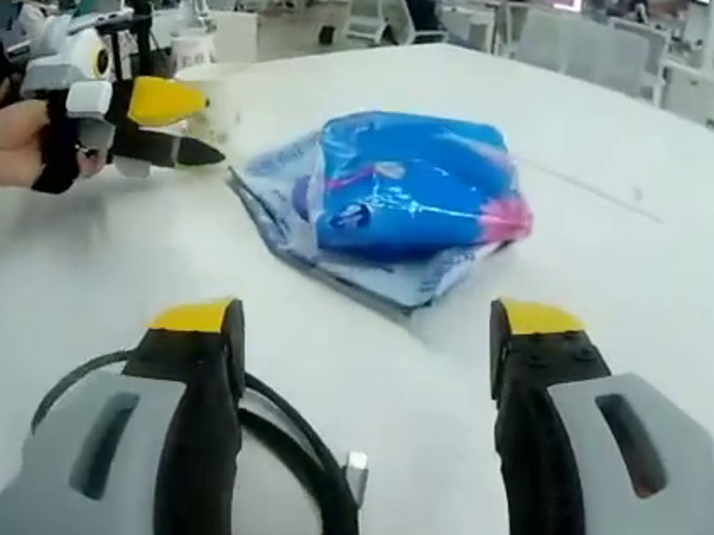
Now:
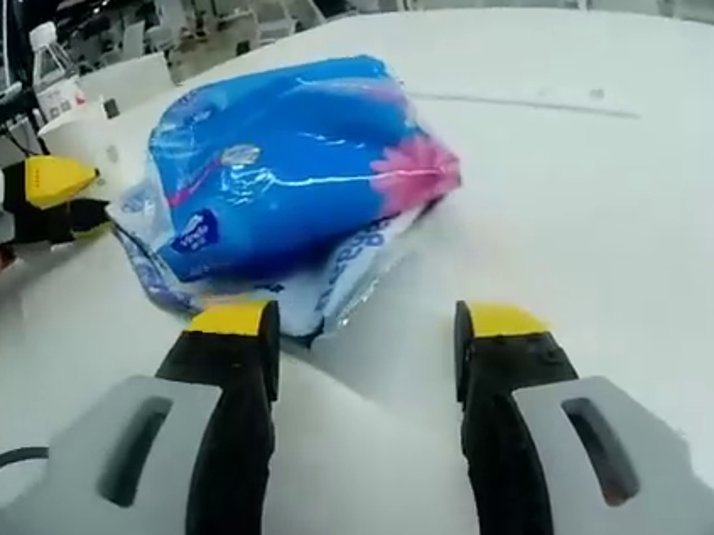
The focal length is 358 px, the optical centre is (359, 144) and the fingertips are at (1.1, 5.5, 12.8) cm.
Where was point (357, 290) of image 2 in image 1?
[451, 285]
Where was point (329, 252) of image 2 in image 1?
[434, 255]
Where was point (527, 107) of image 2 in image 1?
[581, 188]
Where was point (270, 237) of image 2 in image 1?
[405, 236]
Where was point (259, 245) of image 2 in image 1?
[392, 237]
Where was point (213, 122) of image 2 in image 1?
[371, 137]
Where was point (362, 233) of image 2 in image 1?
[459, 249]
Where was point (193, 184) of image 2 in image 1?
[345, 179]
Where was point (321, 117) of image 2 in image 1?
[455, 163]
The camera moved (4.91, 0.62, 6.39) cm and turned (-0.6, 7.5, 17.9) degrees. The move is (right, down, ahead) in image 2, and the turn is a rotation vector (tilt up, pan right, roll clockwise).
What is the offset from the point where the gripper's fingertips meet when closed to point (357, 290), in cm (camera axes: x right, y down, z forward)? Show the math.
In image 1: (451, 285)
Lens distortion: too large to triangulate
Depth by eye ≈ 12.5 cm
Right of the camera ≈ 0.0 cm
Down from the camera ≈ 5.4 cm
Offset = (right, down, depth) - fingertips = (0.0, 5.4, 12.5) - (1.1, 5.5, 12.8) = (-1.1, -0.1, -0.3) cm
Would closing now pinch that exact spot? yes
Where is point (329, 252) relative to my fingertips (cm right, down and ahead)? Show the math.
In image 1: (434, 255)
Lens distortion: too large to triangulate
Depth by eye ≈ 14.1 cm
Right of the camera = (x - centre x) × depth / focal length = (329 - 359) × 14.1 / 358 = -1.2 cm
Down from the camera = (y - centre y) × depth / focal length = (252 - 144) × 14.1 / 358 = 4.3 cm
Offset = (right, down, depth) - fingertips = (-1.2, 4.3, 14.1) - (1.1, 5.5, 12.8) = (-2.3, -1.2, 1.3) cm
Would closing now pinch that exact spot? maybe
